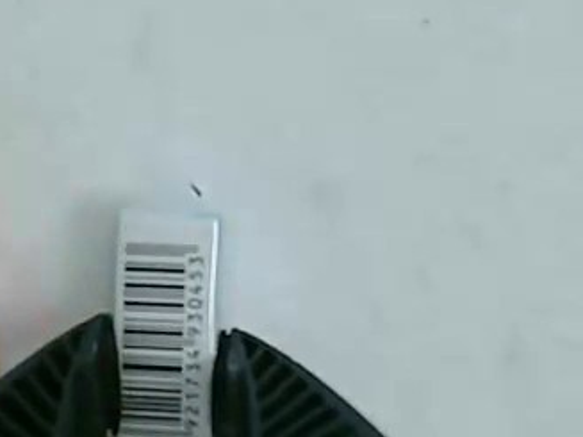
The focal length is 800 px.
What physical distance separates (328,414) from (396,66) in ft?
0.209

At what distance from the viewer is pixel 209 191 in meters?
0.143

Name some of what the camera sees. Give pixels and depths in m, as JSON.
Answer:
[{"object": "barcoded slab", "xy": [161, 293], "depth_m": 0.133}]

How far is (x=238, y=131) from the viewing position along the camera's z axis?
0.469 feet

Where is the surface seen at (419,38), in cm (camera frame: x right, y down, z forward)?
(2.2, -3.1, 14.4)

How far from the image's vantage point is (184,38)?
0.142 meters

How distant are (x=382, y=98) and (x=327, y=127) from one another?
1.1 centimetres

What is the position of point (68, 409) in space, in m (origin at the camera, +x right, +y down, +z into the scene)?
(-0.031, 0.027, 0.110)

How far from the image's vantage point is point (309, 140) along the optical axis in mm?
143

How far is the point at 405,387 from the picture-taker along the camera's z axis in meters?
0.145

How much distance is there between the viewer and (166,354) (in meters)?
0.132

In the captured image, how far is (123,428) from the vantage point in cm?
13.0

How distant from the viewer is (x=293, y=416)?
0.113 meters

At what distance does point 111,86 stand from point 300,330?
0.055m

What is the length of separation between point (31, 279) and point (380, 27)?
0.251 feet
